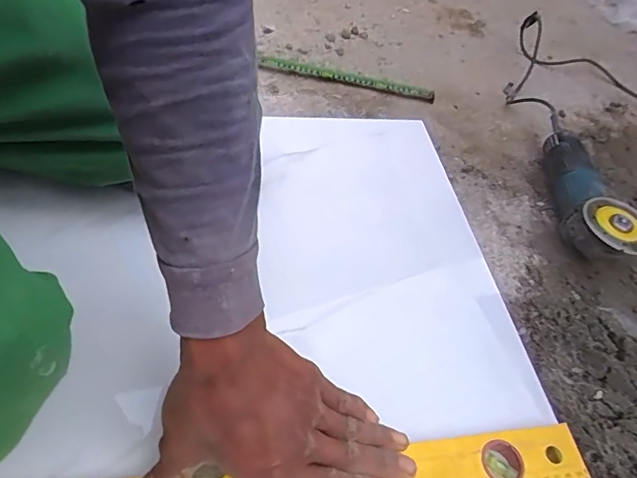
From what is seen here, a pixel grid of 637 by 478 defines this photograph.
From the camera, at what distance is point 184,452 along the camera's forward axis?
31.7 cm

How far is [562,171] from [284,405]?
2.205 feet

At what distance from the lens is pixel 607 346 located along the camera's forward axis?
0.594m

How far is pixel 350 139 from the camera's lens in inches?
28.86

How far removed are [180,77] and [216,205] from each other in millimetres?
66

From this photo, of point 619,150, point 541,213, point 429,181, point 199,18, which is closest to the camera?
point 199,18

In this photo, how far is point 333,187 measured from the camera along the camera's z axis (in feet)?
2.357

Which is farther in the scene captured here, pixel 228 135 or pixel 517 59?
pixel 517 59

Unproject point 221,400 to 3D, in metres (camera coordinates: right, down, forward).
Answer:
(-0.056, 0.094, 0.287)

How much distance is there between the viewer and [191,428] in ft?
0.981

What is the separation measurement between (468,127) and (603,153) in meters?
0.283

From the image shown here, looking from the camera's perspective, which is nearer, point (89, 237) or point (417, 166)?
point (89, 237)

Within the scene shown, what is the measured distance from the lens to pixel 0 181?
1.485 ft

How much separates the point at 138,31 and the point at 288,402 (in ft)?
0.757

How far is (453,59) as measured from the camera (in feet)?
3.447

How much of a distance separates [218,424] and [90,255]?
26.6cm

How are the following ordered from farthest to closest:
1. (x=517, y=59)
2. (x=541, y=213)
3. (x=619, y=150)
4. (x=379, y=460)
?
(x=517, y=59) > (x=619, y=150) > (x=541, y=213) > (x=379, y=460)

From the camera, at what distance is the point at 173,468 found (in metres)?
0.326

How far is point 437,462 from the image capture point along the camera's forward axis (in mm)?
385

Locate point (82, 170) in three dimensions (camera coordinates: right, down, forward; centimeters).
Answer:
(-22.2, -6.4, 46.7)

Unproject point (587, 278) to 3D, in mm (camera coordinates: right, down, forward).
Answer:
(376, 56, 690)

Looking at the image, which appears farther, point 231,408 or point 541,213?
point 541,213

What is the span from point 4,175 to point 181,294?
0.965ft
